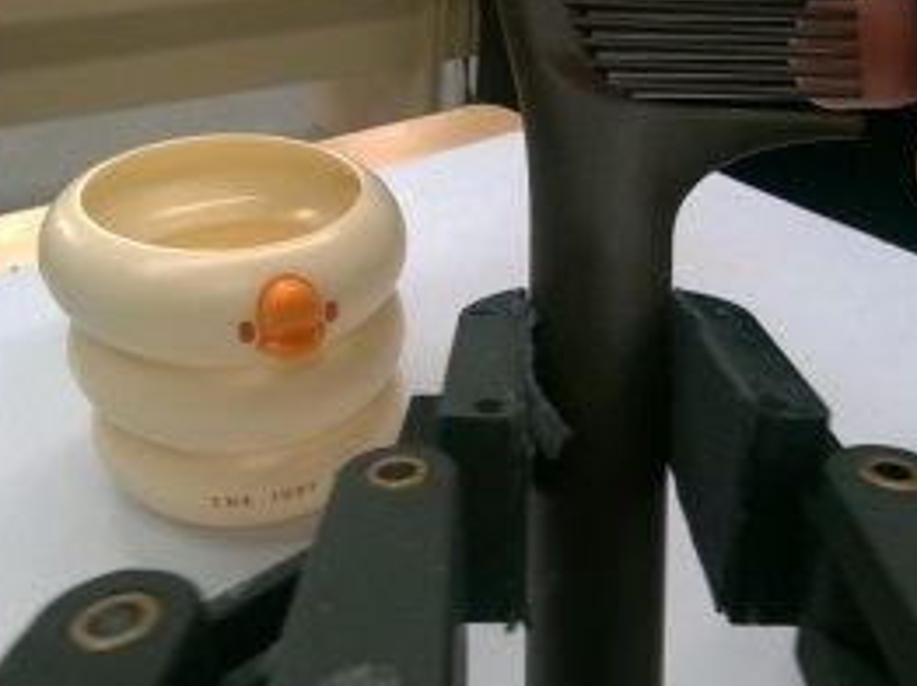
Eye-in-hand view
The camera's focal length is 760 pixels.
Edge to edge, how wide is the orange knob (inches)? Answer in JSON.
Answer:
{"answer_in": 0.7}
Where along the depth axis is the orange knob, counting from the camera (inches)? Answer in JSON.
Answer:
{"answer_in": 7.7}
